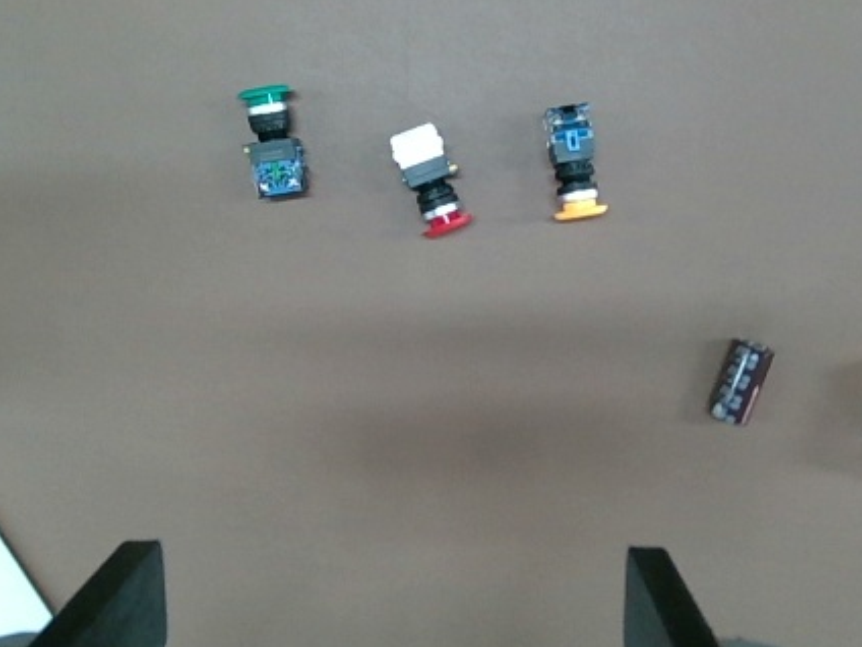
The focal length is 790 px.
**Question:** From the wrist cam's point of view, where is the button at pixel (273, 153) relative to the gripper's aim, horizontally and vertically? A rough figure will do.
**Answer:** 116 millimetres left; 103 millimetres up.

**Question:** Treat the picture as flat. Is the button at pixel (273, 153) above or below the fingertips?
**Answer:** Above.

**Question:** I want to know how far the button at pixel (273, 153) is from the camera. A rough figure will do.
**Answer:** 568 millimetres.

